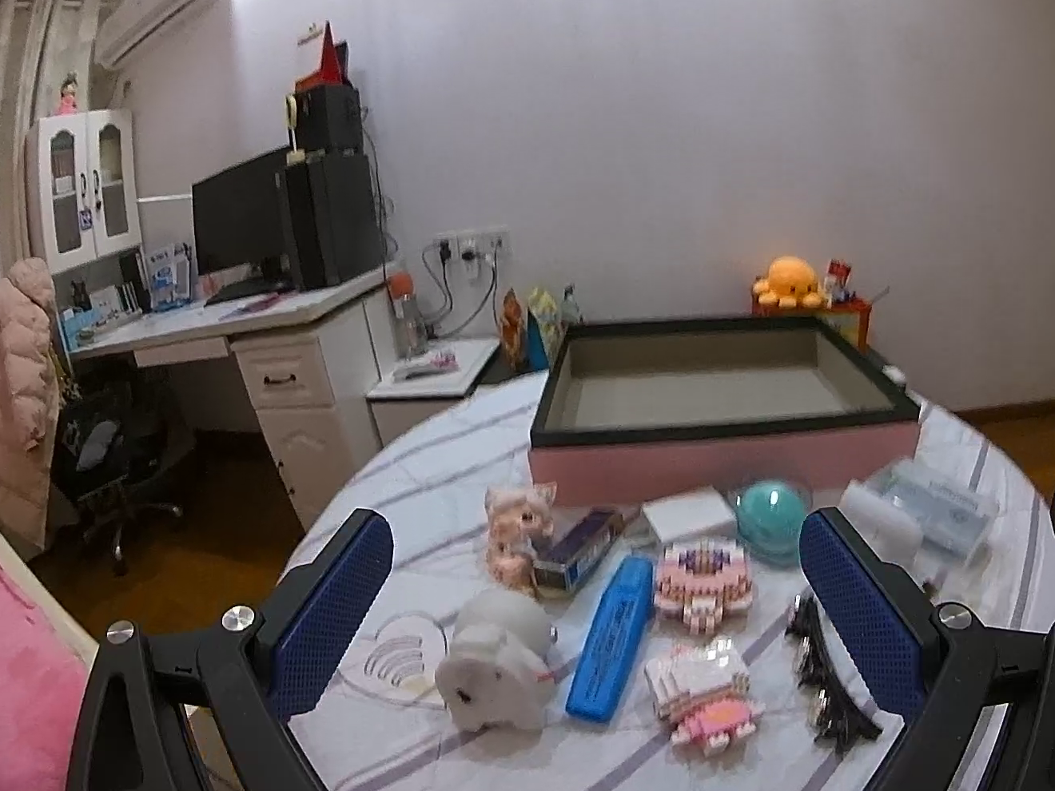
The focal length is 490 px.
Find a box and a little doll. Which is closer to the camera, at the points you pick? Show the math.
Box: pixel (658, 407), depth ≈ 45.0 cm
Little doll: pixel (521, 526), depth ≈ 27.4 cm
Compare the depths: 27.4 < 45.0
Closer: little doll
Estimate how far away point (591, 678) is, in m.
0.190
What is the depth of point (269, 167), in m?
1.231
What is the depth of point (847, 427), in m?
0.302
